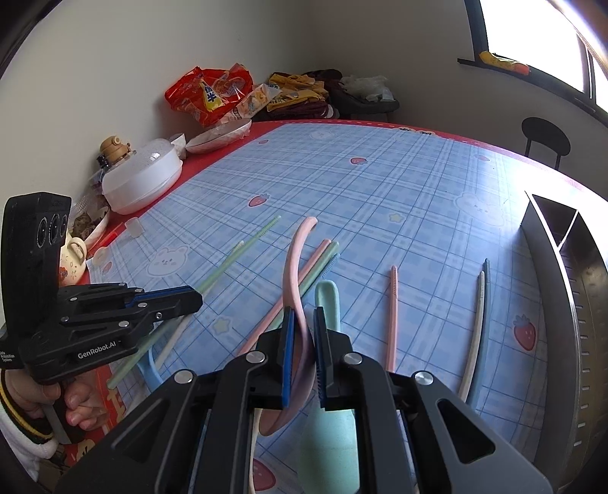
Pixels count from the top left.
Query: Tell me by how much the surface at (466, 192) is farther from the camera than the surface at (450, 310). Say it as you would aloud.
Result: Nine centimetres
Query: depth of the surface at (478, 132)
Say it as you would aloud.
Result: Seventy-five centimetres
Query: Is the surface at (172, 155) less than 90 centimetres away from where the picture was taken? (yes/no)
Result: Yes
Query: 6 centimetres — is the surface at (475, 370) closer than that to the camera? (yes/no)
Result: No
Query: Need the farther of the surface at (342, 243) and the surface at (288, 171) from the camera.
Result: The surface at (288, 171)
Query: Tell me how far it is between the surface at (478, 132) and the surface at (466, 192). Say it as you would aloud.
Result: Ninety-five centimetres
